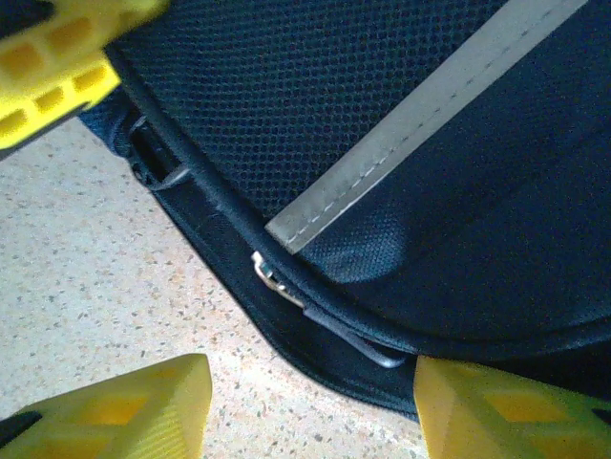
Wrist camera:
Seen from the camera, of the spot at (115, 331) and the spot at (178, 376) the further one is the spot at (115, 331).
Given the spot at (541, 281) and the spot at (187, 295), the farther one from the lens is the spot at (187, 295).
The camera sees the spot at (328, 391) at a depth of 6.7 inches.
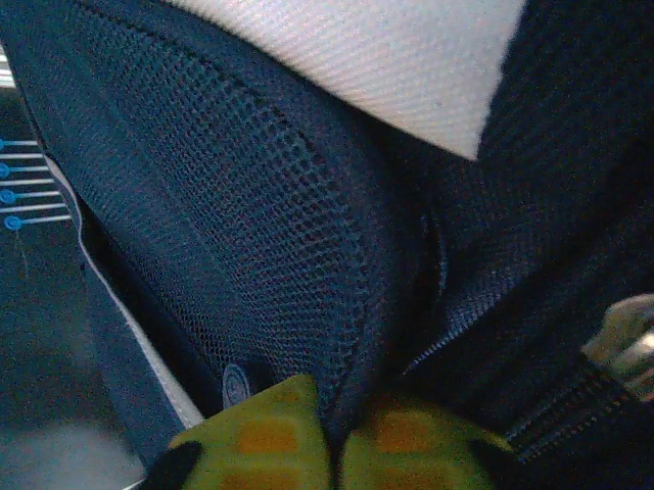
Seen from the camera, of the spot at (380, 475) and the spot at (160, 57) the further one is the spot at (160, 57).
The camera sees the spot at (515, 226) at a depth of 2.5 inches.
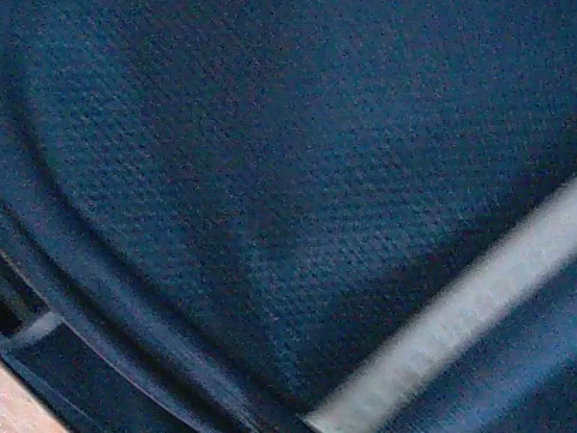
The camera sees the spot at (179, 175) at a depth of 4.1 inches.
